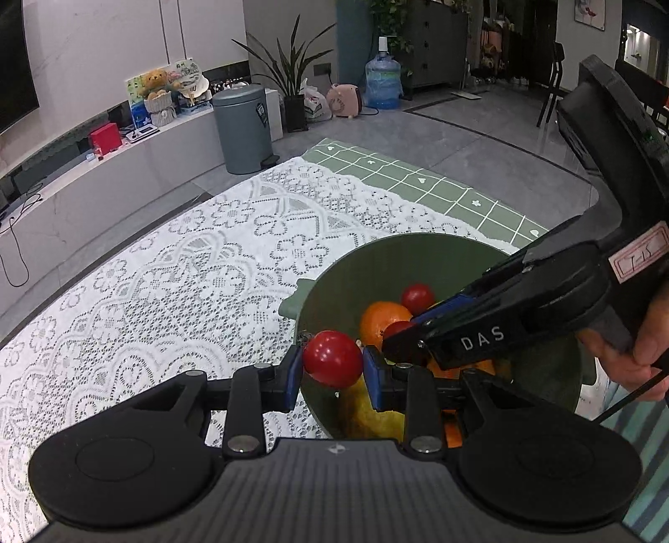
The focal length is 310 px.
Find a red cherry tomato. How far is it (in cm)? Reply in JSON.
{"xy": [333, 359], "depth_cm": 14.3}
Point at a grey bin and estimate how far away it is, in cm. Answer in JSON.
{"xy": [240, 110], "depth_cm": 116.8}
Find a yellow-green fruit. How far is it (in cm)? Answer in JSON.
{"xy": [361, 423], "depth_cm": 17.2}
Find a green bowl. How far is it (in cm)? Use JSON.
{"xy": [375, 272], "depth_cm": 25.0}
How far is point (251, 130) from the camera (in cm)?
126.3
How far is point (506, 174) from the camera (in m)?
1.378
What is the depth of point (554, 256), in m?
0.116
